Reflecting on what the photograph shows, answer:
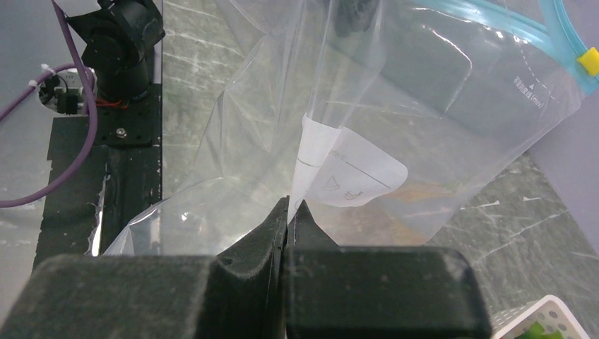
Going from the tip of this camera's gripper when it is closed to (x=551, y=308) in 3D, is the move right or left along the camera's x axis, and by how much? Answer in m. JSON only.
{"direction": "right", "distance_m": 0.302}

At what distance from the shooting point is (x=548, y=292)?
1.538 ft

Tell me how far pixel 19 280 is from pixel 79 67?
0.746 feet

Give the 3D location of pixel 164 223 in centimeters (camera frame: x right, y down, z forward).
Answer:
(-15.2, 6.0, 33.1)

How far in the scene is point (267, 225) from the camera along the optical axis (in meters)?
0.106

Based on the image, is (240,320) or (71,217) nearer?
(240,320)

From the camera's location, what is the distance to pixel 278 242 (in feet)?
0.299

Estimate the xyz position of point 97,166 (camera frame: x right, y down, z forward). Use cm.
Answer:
(-25.5, -0.2, 37.3)

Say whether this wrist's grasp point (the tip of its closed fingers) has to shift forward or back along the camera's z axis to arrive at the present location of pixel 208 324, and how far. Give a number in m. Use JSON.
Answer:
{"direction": "back", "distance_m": 0.115}

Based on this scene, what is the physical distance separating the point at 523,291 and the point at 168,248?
502mm

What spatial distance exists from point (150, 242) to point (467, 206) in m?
0.478

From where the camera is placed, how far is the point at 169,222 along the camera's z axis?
32.9 cm

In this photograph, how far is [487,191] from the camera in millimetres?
544

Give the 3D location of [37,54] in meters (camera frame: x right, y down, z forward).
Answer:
(-0.380, -0.161, 0.431)

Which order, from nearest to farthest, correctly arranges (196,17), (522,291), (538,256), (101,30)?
1. (101,30)
2. (522,291)
3. (538,256)
4. (196,17)

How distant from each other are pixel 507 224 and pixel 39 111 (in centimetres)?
71.9

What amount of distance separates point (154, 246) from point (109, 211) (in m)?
0.078

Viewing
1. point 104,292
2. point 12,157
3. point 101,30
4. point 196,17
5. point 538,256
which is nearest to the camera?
point 104,292

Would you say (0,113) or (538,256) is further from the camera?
(538,256)

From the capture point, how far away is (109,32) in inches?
12.79

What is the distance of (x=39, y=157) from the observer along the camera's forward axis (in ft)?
1.186

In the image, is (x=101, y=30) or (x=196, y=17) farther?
(x=196, y=17)

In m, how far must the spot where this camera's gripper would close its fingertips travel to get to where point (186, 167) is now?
0.305

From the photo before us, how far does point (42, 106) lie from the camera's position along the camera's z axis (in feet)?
1.296

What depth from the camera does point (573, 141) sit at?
0.570m

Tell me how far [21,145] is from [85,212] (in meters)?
0.121

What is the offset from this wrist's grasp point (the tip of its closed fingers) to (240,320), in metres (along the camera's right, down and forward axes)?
(-0.005, 0.006, -0.100)
